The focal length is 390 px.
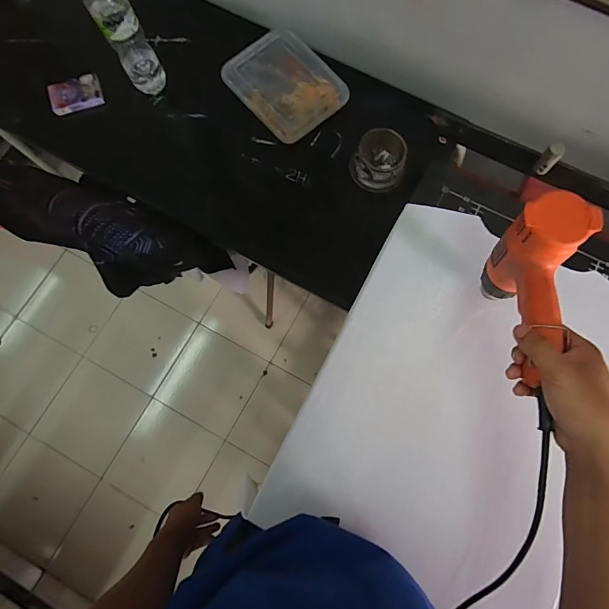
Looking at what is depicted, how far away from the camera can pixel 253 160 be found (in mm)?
775

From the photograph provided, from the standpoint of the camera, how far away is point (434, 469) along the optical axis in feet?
1.744

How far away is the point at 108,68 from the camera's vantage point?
2.667 ft

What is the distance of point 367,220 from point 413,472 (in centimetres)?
50.5

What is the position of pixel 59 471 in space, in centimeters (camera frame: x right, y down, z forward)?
(-88.8, 61.0, 151.3)

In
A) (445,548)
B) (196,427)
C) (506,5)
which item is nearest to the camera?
(445,548)

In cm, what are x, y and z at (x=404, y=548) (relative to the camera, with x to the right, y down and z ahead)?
(13.2, 31.7, 50.8)

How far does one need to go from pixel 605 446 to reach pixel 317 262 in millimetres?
597

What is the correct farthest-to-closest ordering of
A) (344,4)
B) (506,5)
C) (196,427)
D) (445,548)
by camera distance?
(196,427) > (344,4) > (506,5) > (445,548)

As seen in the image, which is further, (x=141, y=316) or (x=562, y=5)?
(x=141, y=316)

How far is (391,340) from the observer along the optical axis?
576 millimetres

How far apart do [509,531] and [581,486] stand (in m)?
0.238

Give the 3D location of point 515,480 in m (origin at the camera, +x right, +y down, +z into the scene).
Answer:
(0.284, 0.237, 0.514)

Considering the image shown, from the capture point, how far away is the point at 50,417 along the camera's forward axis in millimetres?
1566

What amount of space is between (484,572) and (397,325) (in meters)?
0.337

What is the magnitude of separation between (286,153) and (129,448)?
122.8 centimetres

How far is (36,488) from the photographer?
4.961 feet

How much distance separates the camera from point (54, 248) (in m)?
1.834

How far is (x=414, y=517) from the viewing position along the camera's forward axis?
0.519 metres

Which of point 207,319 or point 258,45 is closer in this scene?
point 258,45

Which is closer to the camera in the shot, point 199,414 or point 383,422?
point 383,422

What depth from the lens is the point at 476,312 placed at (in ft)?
1.855

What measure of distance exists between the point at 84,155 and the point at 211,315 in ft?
2.785
